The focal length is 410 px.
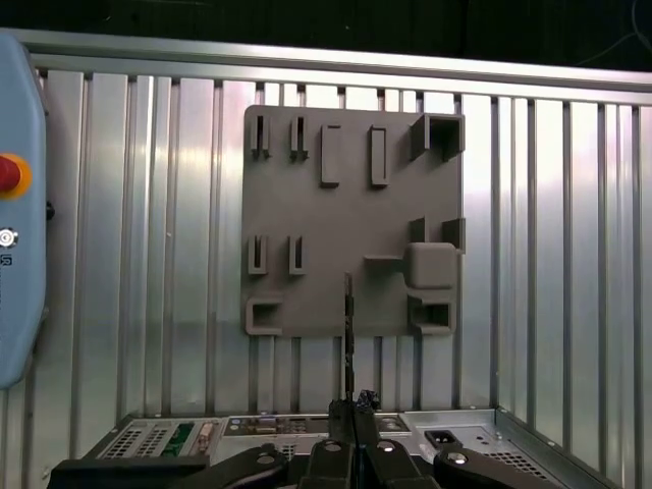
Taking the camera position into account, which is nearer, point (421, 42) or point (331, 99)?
point (331, 99)

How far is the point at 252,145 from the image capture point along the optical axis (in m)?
0.353

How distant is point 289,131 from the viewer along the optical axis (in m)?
0.379

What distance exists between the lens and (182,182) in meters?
0.375

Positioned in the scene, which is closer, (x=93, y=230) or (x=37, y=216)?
(x=37, y=216)

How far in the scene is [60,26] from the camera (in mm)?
1112

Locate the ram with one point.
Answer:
[348,336]

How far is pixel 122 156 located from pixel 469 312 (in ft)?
1.188

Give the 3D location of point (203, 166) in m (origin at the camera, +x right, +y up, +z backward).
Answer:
(-0.114, 0.078, -0.377)

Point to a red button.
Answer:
[8, 173]

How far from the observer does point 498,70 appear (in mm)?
408

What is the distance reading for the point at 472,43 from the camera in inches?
49.22

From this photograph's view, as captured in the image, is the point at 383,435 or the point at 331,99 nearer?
the point at 383,435

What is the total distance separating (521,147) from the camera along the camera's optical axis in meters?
0.411

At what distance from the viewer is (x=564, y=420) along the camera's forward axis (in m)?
0.406

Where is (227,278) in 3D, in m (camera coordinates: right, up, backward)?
(-0.090, -0.027, -0.377)

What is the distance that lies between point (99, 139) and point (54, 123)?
4.1 cm

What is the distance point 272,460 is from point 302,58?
14.58 inches

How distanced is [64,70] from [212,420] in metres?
0.345
